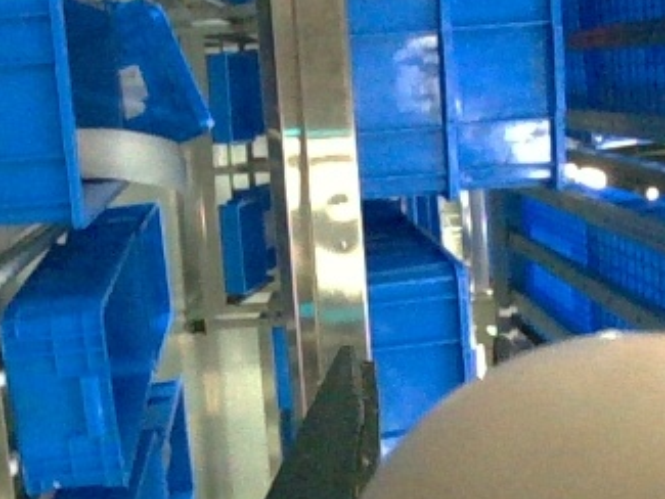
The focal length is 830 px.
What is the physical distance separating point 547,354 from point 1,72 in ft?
3.932

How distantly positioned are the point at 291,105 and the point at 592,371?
1.065 m

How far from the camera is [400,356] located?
1220 mm

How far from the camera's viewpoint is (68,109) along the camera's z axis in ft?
3.787

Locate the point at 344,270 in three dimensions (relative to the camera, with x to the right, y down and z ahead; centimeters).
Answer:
(1.6, 2.8, 115.8)

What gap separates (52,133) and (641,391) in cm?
118.4

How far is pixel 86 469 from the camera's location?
1394 millimetres

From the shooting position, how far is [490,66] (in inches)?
45.26

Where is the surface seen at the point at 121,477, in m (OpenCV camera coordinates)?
(-0.345, 0.371, 1.395)

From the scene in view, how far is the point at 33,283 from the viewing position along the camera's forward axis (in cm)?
142.9

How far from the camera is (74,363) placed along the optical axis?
133.1 cm

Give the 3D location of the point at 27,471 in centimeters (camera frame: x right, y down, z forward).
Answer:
(-49.6, 35.9, 138.7)

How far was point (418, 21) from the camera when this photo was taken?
113.4cm

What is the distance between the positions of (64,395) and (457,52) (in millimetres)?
817

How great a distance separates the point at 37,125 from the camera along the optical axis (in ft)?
3.816

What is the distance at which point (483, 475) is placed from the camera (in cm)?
7.3

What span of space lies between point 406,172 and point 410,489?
111.9cm
